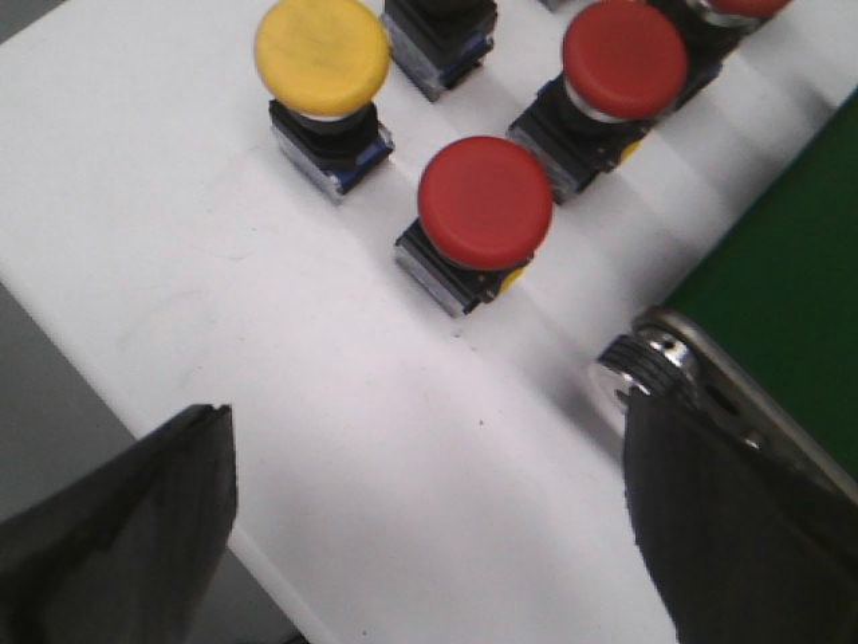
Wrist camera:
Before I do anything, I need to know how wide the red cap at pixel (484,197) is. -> 0.04 m.
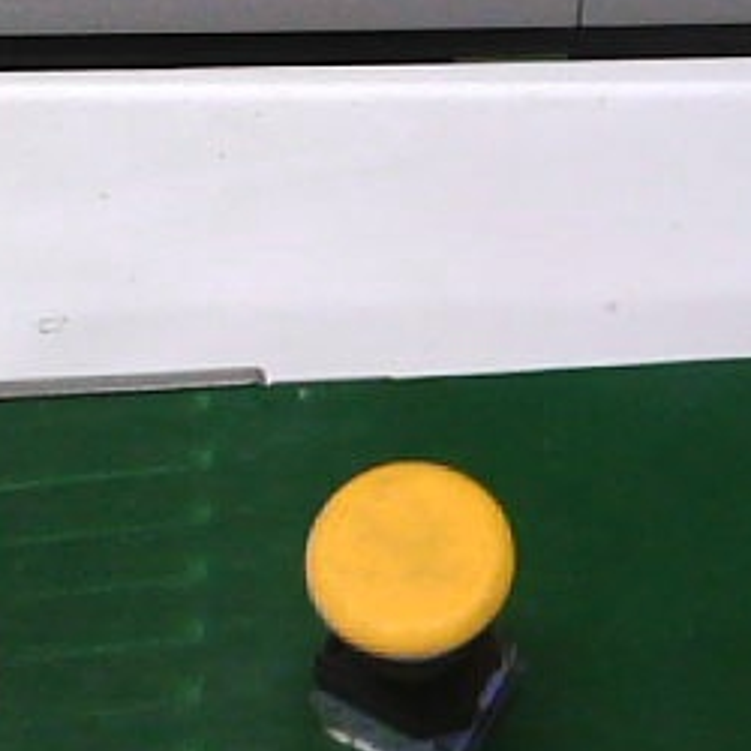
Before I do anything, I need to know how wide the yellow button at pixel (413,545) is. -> 0.04 m.
